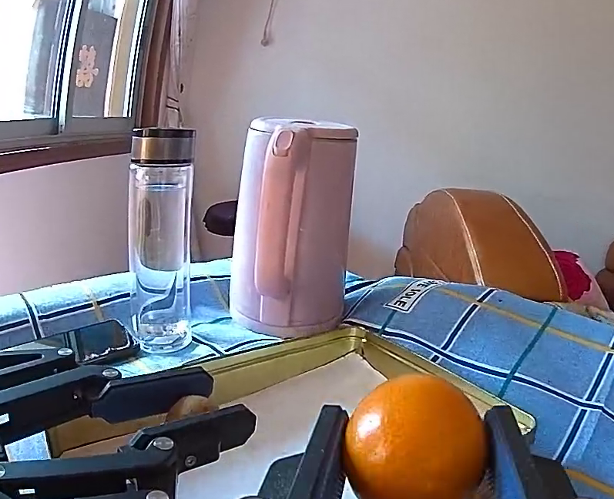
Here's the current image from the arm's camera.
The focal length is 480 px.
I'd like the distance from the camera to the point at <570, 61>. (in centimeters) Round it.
Estimated at 218 centimeters.
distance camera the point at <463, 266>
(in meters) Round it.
That's 1.33 meters.
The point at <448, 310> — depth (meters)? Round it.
About 0.49 meters from the camera.
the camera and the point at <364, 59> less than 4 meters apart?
Yes.
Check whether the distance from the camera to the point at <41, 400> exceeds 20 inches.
No.
